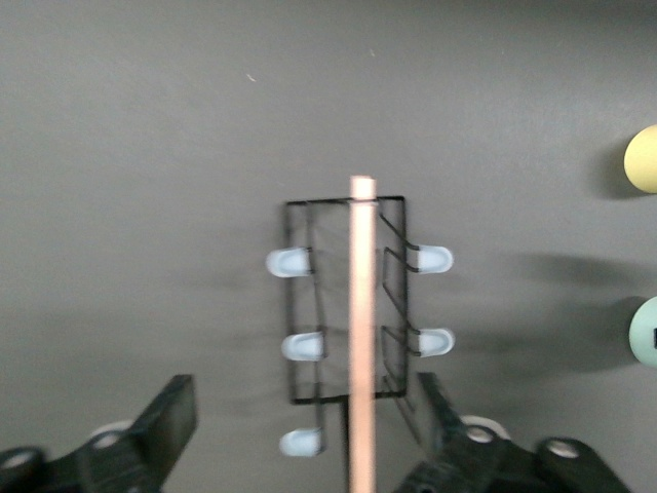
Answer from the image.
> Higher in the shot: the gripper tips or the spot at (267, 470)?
the gripper tips
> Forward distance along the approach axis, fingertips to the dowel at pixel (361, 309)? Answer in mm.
131
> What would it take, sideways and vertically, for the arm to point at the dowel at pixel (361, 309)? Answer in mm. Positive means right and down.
[32, -7]
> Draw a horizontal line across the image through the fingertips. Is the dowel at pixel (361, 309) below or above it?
above
